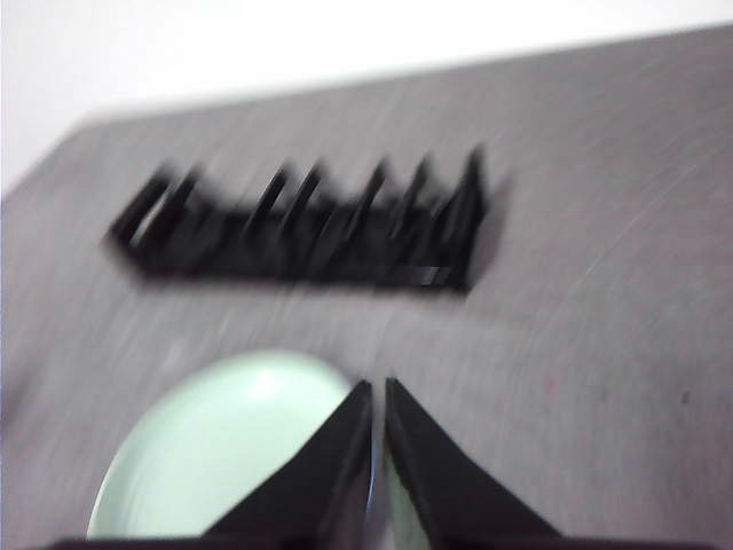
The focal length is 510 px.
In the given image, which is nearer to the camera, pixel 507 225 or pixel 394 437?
pixel 394 437

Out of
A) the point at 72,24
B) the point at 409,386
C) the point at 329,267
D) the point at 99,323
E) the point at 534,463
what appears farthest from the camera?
the point at 72,24

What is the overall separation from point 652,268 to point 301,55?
2.105 feet

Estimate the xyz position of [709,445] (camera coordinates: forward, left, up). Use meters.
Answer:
(0.338, -0.218, -0.112)

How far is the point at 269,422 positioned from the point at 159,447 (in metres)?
0.09

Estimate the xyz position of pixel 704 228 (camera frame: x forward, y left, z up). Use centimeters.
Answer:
(45.9, -29.1, 4.0)

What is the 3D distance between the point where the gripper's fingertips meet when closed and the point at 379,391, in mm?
319

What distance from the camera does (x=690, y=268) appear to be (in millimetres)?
435

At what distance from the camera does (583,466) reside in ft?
1.15

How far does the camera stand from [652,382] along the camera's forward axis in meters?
0.38

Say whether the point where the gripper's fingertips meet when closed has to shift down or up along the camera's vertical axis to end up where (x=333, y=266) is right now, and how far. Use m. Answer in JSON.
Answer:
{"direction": "up", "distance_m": 0.037}

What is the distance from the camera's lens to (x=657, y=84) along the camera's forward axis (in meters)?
0.62

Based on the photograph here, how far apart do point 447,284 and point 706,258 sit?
217 mm

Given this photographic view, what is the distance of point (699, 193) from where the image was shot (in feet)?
1.60

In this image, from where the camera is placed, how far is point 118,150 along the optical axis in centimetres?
89.9

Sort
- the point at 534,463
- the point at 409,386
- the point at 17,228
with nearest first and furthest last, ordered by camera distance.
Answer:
the point at 534,463, the point at 409,386, the point at 17,228

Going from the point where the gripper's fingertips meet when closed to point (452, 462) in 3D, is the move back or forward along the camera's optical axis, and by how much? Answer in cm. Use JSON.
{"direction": "back", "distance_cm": 4.0}

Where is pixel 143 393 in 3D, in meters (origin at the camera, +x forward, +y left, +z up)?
(0.504, 0.225, -0.117)

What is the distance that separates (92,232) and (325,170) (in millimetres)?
349

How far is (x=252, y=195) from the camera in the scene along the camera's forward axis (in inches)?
27.40

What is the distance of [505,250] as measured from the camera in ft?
1.66

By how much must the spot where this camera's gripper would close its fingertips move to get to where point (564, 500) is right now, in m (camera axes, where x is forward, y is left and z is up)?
(0.217, -0.122, -0.119)

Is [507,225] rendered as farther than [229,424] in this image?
Yes

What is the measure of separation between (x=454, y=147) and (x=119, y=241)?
41.0 cm

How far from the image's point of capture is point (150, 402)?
49.4 centimetres

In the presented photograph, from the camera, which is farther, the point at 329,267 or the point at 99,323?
the point at 99,323

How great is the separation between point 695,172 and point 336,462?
0.55 m
